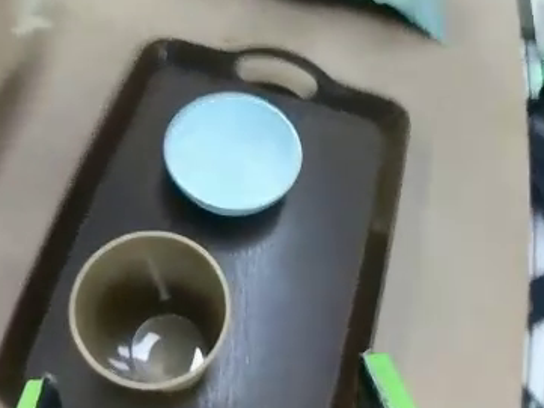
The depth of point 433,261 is 0.498 metres.
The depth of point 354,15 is 0.627 metres.
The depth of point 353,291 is 0.473 metres.
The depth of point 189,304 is 0.405 metres.
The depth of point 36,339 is 0.417 metres.
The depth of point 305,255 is 0.482 metres.
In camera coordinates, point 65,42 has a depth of 0.560 metres.
